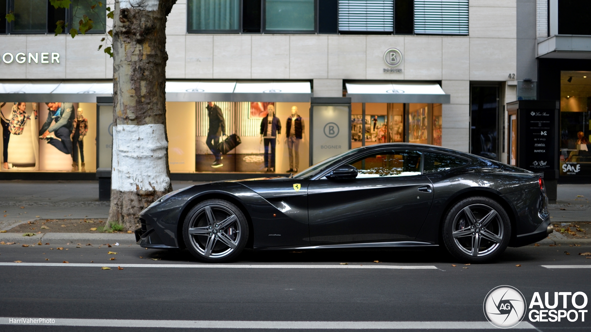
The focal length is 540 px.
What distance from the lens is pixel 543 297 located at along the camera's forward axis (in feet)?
14.2

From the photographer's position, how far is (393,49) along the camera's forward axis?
1666cm

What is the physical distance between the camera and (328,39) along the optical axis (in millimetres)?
16594

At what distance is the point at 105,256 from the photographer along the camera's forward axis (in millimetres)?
6195

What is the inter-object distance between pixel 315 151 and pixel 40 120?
10028 mm

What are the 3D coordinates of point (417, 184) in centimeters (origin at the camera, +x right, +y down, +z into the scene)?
(129, 20, 571)

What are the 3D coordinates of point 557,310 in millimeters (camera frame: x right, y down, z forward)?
(1932, 1068, 3979)

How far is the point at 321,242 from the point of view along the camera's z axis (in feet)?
18.5

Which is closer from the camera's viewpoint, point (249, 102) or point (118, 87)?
point (118, 87)

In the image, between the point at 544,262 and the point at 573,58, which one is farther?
the point at 573,58

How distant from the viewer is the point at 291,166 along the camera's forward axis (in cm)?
1717

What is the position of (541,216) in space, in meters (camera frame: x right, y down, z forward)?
(2.65, 0.54, 5.82)

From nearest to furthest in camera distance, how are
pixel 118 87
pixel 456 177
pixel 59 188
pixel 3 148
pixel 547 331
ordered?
1. pixel 547 331
2. pixel 456 177
3. pixel 118 87
4. pixel 59 188
5. pixel 3 148

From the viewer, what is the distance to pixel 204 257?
225 inches

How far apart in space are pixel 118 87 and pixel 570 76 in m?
14.7

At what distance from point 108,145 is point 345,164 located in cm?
757

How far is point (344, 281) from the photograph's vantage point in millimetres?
4910

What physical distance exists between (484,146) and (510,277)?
509 inches

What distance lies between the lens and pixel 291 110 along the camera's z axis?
16.9 metres

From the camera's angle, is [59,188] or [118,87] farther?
[59,188]

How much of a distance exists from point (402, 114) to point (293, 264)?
40.3ft

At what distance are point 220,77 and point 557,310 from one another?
1387cm

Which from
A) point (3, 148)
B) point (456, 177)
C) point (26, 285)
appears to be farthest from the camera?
point (3, 148)
